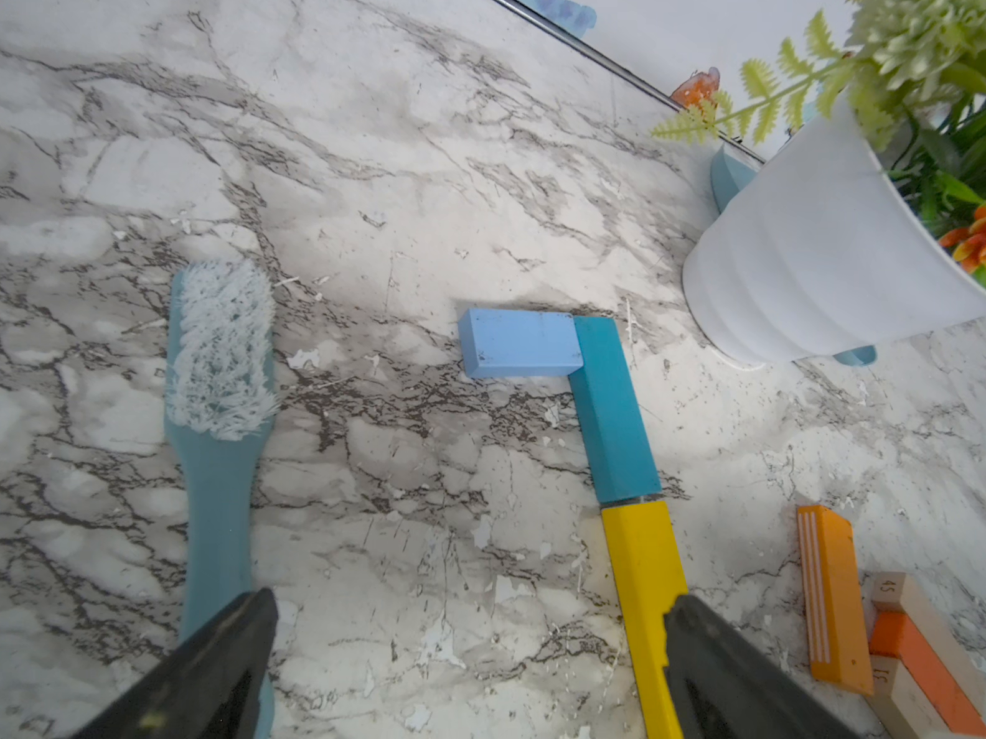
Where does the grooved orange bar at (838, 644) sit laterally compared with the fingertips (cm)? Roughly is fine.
20 cm right
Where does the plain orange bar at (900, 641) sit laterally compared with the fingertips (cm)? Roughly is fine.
25 cm right
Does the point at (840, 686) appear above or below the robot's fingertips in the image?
below
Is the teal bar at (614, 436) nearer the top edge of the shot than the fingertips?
yes
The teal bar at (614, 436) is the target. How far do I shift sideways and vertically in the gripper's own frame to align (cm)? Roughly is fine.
7 cm right; 3 cm down
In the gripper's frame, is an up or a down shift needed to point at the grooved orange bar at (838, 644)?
down
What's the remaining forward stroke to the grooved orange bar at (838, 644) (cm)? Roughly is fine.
7 cm
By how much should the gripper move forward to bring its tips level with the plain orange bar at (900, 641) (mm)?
87 mm
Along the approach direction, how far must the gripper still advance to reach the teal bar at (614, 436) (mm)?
108 mm
